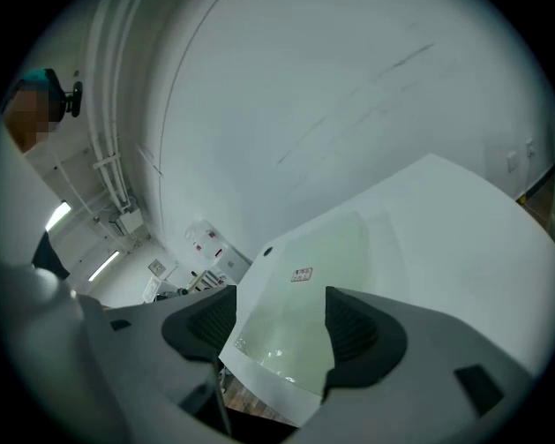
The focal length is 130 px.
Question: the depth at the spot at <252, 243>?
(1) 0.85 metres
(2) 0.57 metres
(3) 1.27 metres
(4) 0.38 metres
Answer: 3

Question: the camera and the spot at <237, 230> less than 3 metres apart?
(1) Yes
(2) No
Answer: 1

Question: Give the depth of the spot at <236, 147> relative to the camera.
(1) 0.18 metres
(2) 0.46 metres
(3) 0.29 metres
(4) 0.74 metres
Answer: 4

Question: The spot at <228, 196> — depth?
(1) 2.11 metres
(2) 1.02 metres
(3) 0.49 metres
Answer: 2

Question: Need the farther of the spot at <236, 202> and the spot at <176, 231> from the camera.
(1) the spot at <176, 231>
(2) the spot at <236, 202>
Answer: 1

